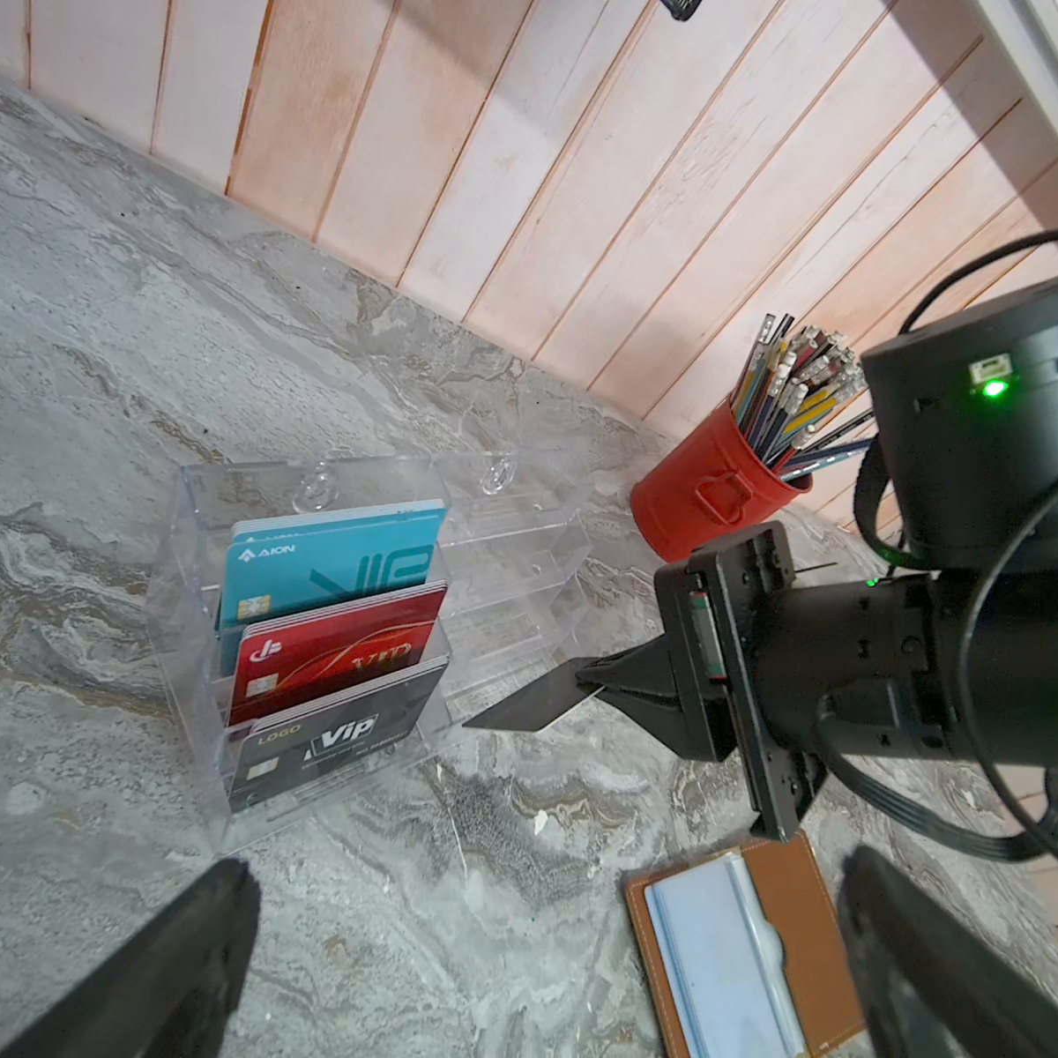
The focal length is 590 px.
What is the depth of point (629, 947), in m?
0.309
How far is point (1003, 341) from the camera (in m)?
0.137
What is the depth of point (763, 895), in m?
0.363
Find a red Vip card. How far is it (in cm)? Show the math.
Location: (305, 655)
Edge pixels: (235, 676), (435, 619)
Size in pixels = sqrt((435 - 235)^2 + (676 - 619)^2) = 208 px
True size ≈ 8.1 cm
Depth = focal length * true size / size in pixels = 590 * 8.1 / 208 = 23.0 cm
